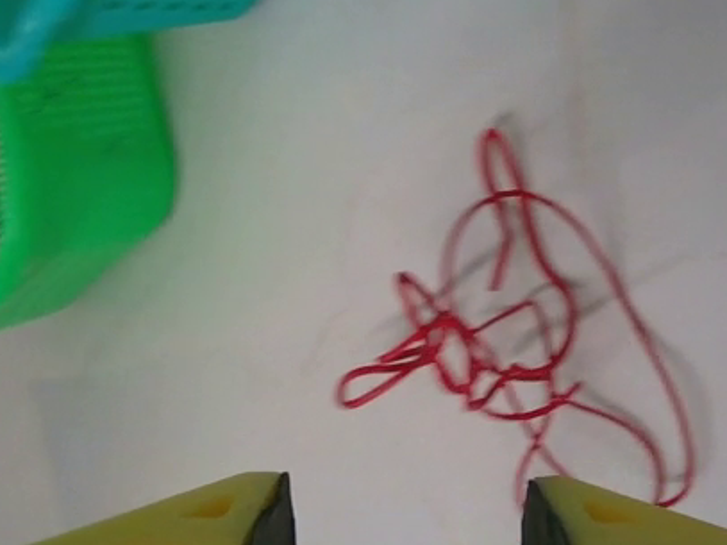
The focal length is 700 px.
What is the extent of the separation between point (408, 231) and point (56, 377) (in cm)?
36.5

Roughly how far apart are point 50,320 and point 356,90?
13.68 inches

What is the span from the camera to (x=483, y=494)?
0.248m

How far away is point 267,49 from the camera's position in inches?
12.54

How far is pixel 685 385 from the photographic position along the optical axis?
0.635 ft

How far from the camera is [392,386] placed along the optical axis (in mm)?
277

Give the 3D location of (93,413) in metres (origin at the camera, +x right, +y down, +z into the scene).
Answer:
(-0.179, 0.094, 0.479)

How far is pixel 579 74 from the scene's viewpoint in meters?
0.210

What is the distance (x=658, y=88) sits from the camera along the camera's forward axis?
19.3 centimetres

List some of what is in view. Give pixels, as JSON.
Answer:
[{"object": "red cable", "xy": [518, 345]}]

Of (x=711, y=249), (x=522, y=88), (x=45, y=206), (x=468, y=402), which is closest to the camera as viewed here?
(x=711, y=249)

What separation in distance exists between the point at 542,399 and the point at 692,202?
0.079 metres

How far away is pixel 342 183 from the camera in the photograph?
0.289m

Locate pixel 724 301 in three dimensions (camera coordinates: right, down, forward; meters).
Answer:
(0.097, 0.008, 0.184)

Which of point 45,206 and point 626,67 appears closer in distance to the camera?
point 626,67

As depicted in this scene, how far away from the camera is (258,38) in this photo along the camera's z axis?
12.69 inches

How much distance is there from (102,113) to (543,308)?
0.239m

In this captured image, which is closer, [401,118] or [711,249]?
[711,249]
